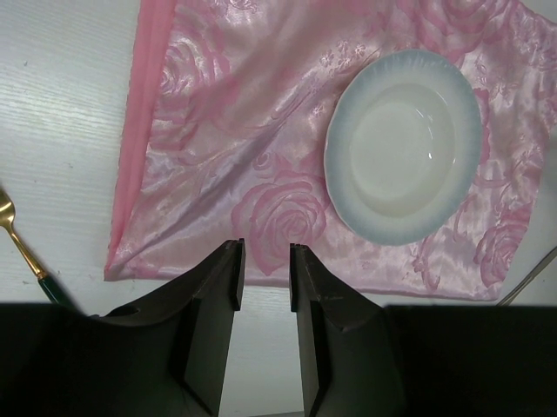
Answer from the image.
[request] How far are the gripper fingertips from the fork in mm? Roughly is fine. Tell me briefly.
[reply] It's 250 millimeters.
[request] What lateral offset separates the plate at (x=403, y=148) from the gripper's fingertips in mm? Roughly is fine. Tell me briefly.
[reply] That's 150 millimeters right.
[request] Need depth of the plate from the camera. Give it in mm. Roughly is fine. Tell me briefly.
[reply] Maybe 399 millimeters.
